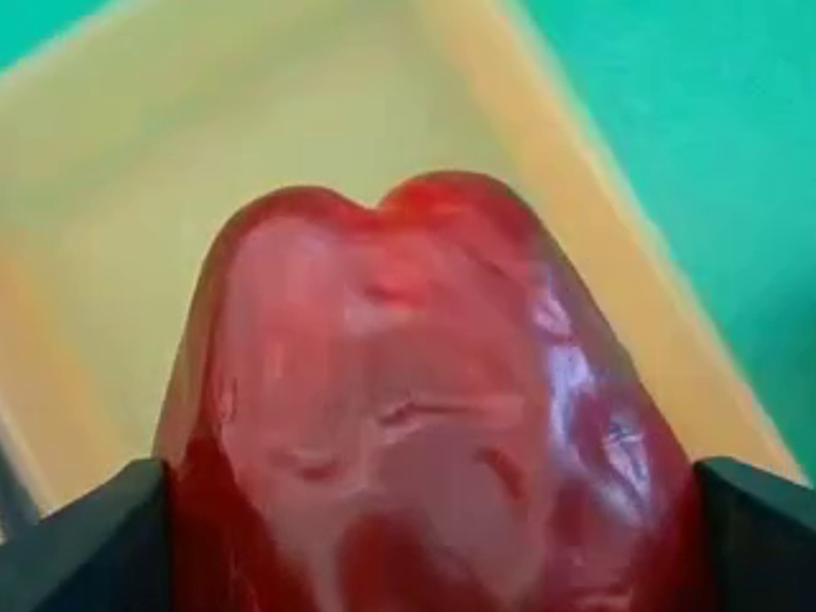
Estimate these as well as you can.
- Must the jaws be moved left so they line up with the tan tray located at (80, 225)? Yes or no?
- yes
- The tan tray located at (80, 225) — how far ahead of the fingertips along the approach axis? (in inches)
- 8.1 inches
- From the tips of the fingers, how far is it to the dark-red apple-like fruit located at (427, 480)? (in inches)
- 1.1 inches
